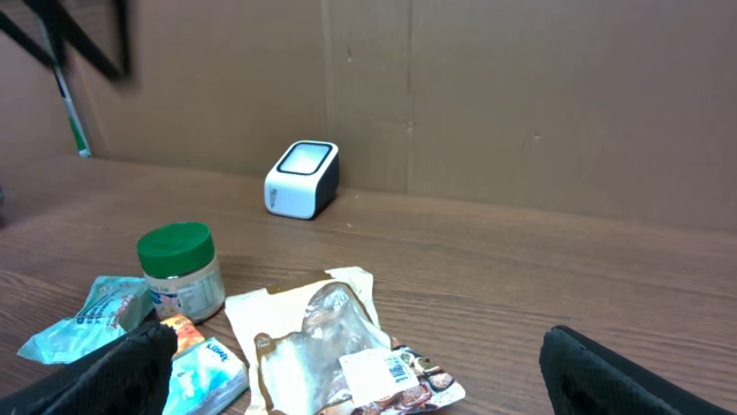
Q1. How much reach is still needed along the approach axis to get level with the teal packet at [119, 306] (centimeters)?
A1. About 19.9cm.

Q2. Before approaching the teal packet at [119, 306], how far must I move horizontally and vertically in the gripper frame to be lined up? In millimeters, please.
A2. It's 228mm to the left and 154mm down in the gripper's frame.

